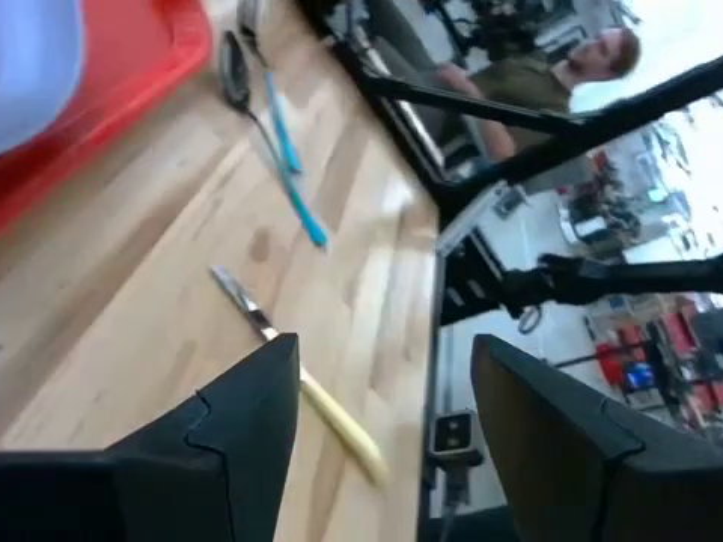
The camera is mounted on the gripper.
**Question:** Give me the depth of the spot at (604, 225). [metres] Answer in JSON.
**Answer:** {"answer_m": 3.888}

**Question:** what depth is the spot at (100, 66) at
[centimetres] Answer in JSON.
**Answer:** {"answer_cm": 31.1}

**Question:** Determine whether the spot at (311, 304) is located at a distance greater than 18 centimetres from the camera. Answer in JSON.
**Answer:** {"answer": true}

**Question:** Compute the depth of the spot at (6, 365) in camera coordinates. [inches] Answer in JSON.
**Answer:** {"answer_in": 8.1}

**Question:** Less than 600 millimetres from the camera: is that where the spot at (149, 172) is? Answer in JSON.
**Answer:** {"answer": true}

